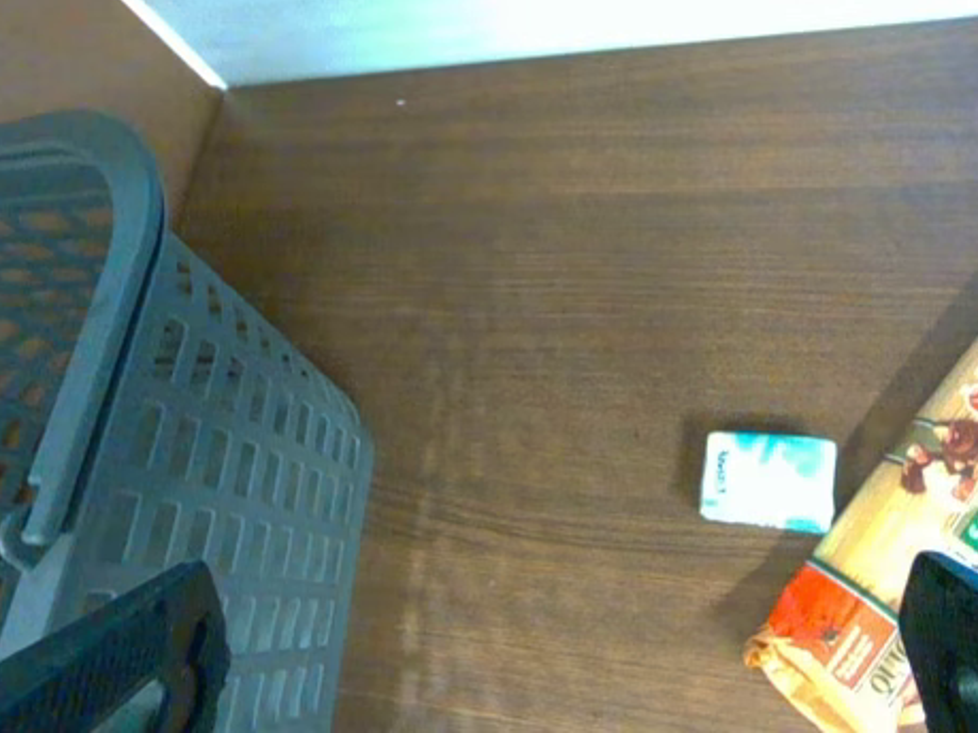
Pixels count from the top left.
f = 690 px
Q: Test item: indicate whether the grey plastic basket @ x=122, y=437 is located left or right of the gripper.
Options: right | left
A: left
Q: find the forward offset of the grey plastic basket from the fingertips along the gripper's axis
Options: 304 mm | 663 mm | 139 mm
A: 139 mm
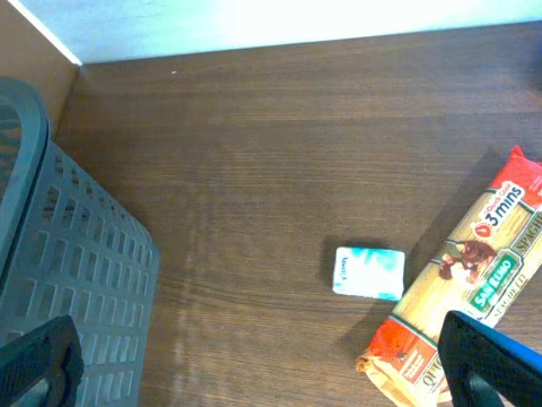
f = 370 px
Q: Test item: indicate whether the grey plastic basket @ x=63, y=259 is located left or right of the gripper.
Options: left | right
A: left
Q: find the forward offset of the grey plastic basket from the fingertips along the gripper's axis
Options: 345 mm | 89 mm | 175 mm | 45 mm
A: 175 mm
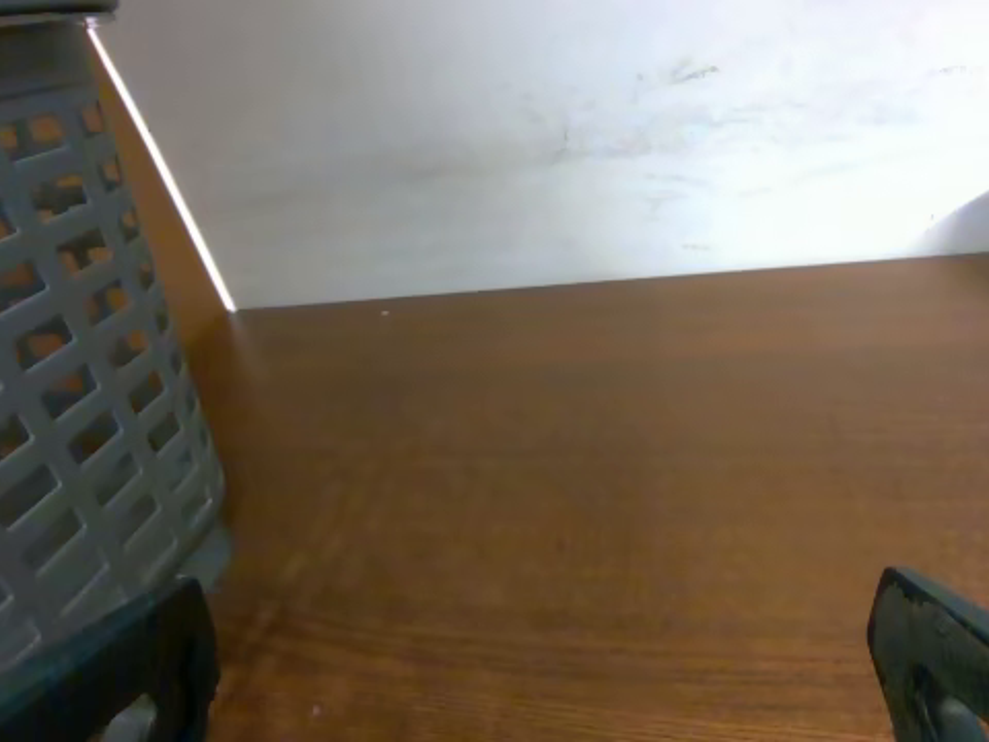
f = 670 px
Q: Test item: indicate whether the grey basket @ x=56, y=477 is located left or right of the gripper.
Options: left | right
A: left
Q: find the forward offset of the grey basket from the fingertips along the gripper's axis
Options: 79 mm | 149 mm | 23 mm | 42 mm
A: 149 mm
